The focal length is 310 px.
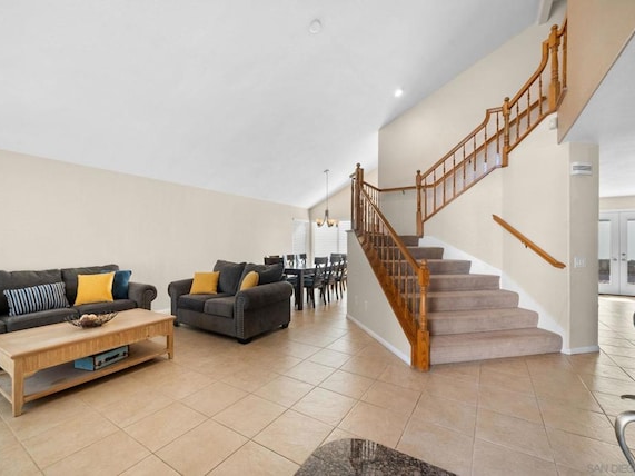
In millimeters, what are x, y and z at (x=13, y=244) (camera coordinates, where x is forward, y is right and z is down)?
(3777, -3771, 76)

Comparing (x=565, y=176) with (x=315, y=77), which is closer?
(x=565, y=176)

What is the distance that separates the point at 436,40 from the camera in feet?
15.9

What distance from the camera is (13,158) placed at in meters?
3.78

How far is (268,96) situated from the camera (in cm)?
442

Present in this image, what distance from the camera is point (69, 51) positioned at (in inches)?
110

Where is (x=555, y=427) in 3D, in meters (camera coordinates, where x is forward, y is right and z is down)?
(2.20, 1.69, 1.35)

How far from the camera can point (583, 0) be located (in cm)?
289

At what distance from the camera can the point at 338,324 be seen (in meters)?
4.81

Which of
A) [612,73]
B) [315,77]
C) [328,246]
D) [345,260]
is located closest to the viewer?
[612,73]

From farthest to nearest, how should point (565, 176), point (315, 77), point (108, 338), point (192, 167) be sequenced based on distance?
point (192, 167) → point (315, 77) → point (565, 176) → point (108, 338)

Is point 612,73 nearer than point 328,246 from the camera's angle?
Yes

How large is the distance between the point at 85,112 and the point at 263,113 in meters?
2.25

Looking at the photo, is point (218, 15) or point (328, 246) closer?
point (218, 15)

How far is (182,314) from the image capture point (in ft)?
14.8

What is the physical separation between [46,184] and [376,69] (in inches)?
198

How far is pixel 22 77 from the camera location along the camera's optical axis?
2884 millimetres

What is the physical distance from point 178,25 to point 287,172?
4140mm

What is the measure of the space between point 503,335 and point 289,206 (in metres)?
6.70

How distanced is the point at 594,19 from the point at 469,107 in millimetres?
3336

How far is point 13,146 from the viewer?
3.71 meters

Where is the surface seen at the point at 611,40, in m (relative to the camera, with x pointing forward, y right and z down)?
(2.26, 2.14, -1.44)

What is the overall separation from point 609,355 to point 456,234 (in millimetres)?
2280
